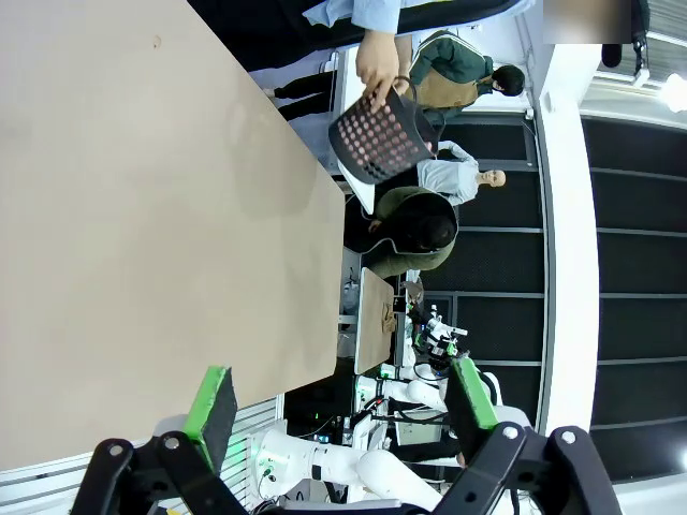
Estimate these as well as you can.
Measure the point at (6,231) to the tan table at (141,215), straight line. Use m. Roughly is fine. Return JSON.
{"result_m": 0.2}

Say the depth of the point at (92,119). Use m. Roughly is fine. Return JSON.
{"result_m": 0.3}

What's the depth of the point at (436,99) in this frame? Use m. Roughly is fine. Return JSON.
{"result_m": 2.1}

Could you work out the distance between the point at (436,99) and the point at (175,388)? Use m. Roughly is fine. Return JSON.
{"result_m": 2.1}

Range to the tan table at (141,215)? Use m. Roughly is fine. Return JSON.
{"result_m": 0.4}

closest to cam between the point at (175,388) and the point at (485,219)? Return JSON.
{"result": "point at (175,388)"}

